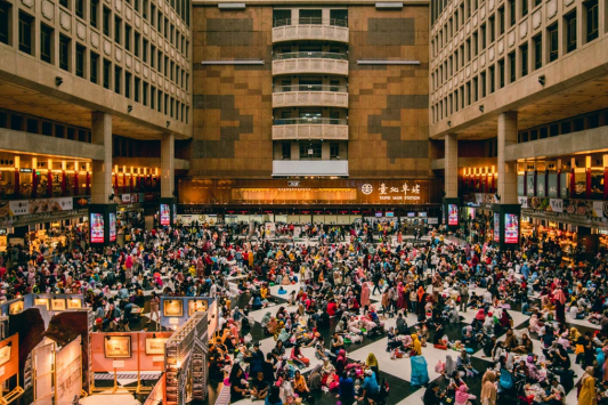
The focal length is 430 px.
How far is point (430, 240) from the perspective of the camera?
34.2 meters

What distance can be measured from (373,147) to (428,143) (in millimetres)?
5747

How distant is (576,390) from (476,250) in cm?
1615

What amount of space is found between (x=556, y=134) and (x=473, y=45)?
942cm

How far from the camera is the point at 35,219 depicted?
24892 millimetres

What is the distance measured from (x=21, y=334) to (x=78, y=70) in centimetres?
1836

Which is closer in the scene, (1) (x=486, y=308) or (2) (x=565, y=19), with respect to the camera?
(1) (x=486, y=308)

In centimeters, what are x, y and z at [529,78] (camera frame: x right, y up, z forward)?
(1240, 682, 2295)

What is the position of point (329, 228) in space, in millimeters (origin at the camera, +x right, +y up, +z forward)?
(2491, -2485, 41326)

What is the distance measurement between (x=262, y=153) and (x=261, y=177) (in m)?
2.54

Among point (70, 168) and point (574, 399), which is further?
point (70, 168)

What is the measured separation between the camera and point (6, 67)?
19.4 m

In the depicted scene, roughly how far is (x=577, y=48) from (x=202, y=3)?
1464 inches

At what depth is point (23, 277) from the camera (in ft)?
68.0

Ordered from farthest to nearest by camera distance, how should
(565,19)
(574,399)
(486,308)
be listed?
(565,19)
(486,308)
(574,399)

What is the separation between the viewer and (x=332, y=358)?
12614 millimetres

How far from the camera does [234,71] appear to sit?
4514cm

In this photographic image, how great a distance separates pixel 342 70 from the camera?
4366cm

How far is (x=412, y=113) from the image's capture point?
44359mm

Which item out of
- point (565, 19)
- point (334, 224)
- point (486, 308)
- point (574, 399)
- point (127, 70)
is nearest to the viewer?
point (574, 399)

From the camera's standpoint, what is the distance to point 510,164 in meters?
27.6

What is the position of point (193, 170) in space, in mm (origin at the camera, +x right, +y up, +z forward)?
(-11496, 3389, 45608)

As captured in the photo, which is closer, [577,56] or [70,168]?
[577,56]
